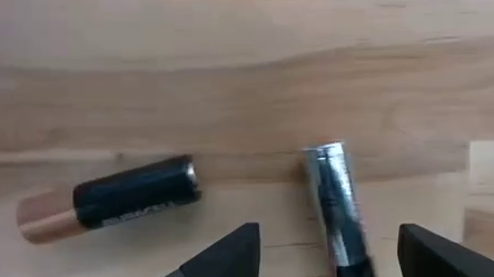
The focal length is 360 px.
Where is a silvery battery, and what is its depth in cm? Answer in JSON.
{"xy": [341, 217], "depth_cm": 10.7}
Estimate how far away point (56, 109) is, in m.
0.10
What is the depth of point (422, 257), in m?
0.09
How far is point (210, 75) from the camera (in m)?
0.11
